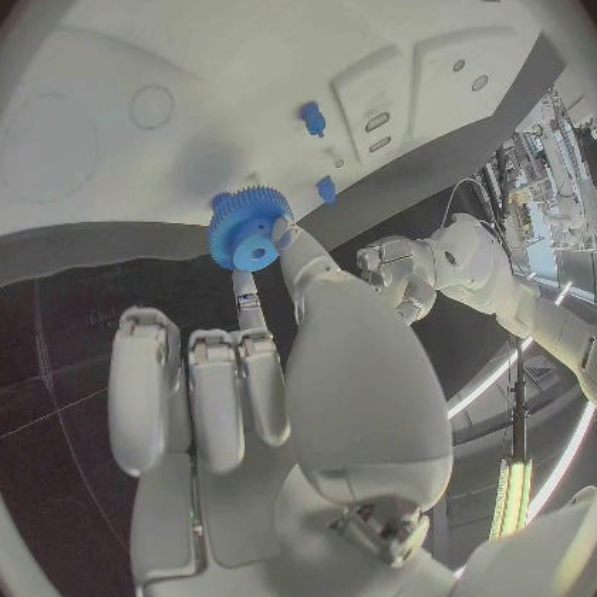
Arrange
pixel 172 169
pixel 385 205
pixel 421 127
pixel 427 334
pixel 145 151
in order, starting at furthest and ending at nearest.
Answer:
pixel 427 334 → pixel 385 205 → pixel 421 127 → pixel 172 169 → pixel 145 151

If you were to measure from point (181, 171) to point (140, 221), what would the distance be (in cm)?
6.1

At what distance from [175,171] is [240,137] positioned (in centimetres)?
5.1

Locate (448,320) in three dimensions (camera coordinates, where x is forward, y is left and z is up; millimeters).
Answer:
(959, -918, -98)

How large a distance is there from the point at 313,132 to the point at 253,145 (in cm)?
4.7

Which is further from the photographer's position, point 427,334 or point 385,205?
point 427,334

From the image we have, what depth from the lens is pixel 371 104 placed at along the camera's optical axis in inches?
4.67

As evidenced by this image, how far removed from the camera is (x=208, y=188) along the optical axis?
0.148 m

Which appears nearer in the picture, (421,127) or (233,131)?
(233,131)

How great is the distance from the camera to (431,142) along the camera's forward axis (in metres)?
0.202

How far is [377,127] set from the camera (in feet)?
0.480

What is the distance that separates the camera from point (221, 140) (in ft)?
0.361

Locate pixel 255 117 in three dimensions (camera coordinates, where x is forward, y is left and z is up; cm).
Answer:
(10.6, 2.9, 9.8)

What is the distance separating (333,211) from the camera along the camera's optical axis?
0.349m

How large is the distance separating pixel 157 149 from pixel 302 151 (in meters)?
0.123

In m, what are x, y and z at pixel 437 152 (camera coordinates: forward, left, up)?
(0.236, -0.229, 0.196)

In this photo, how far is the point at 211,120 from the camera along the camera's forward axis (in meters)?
0.092

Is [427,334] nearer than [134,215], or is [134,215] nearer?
[134,215]

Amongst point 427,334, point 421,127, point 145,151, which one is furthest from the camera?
point 427,334

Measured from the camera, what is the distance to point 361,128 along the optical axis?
0.144m

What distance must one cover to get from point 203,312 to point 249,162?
0.659 metres

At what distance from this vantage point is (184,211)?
0.157 metres

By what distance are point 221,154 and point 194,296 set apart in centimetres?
65.4
